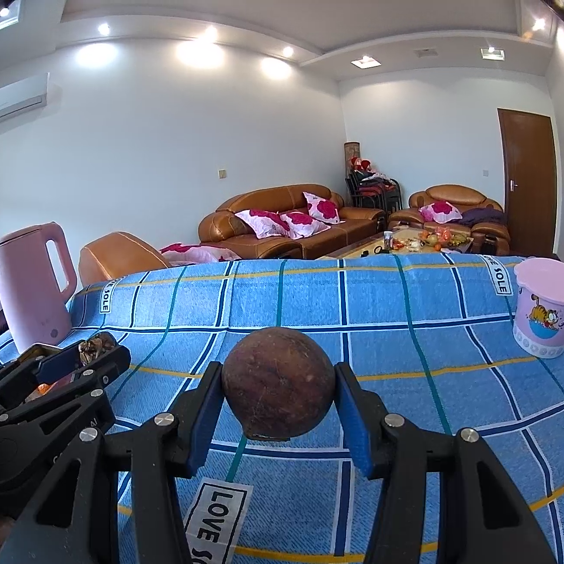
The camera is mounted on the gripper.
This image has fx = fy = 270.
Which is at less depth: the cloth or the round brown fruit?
the round brown fruit
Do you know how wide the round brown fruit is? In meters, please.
0.044 metres
